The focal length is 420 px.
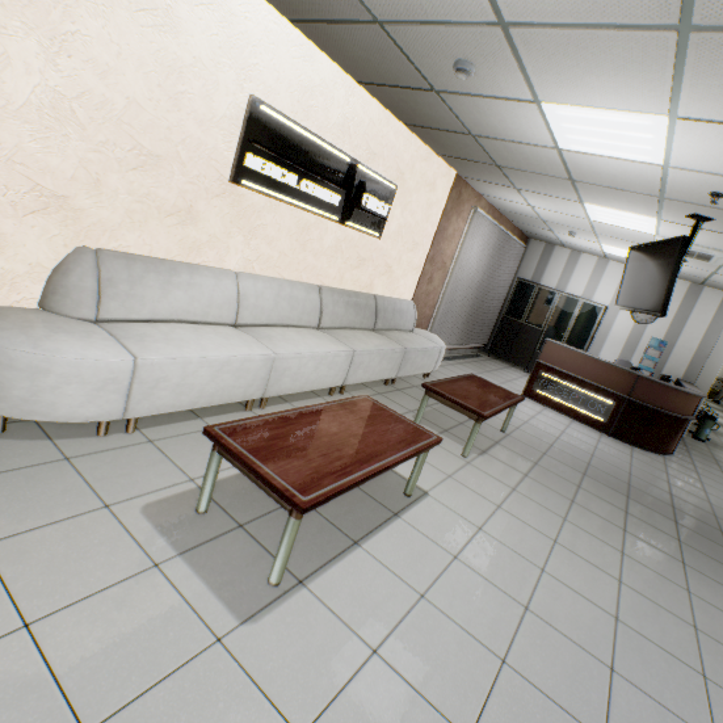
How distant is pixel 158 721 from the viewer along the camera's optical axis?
155 centimetres

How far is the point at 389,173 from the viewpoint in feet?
17.6

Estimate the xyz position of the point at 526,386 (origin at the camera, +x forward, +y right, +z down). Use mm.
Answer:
(7875, 3173, 467)

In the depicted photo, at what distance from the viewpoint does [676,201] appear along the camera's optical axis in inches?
173

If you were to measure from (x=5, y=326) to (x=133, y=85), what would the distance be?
1.80 m

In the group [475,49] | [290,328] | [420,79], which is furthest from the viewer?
[290,328]

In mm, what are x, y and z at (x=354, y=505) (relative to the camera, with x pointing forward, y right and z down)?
(3051, -37, 1024)

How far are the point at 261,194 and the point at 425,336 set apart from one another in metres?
3.80

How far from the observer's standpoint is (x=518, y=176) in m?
5.58

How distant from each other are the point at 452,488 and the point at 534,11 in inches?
136

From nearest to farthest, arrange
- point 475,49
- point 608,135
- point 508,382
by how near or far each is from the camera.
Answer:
1. point 475,49
2. point 608,135
3. point 508,382

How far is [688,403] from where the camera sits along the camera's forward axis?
22.4 feet

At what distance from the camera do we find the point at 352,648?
201 cm

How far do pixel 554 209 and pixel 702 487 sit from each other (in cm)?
485

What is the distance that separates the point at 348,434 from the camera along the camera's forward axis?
9.31ft

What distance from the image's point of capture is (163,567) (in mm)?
2126

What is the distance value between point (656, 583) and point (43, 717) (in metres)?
3.88

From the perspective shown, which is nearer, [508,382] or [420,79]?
[420,79]

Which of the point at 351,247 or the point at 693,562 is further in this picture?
the point at 351,247

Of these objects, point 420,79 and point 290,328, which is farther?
point 290,328

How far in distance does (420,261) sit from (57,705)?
21.2ft

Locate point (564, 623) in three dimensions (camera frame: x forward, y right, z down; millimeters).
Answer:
(2565, 1247, 1596)

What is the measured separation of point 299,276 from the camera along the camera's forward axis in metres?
4.91
